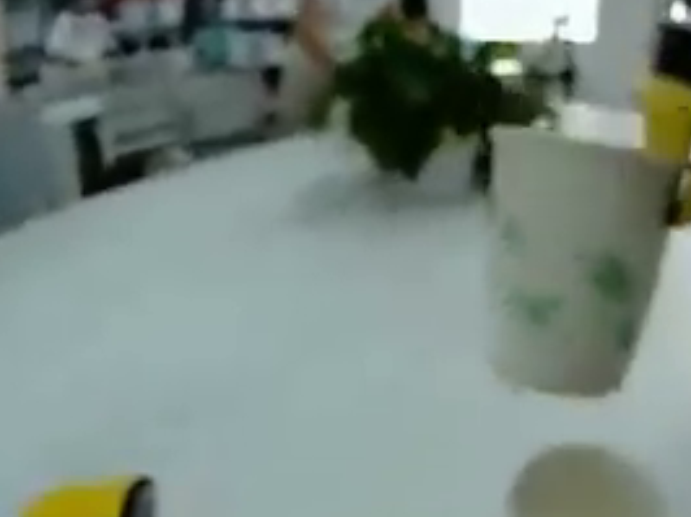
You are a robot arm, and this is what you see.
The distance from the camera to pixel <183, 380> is 50 cm.
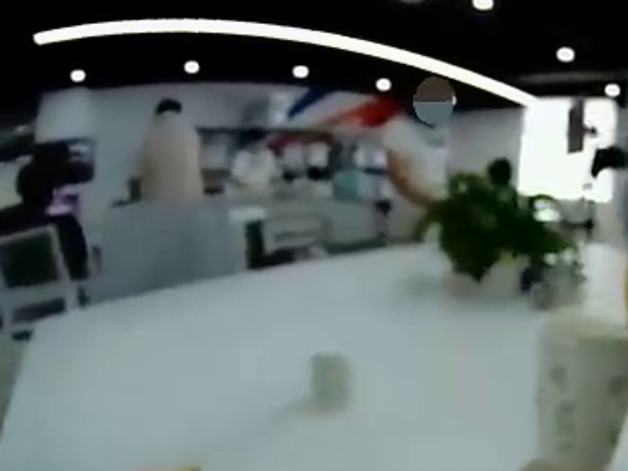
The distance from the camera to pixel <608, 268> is 116 cm.
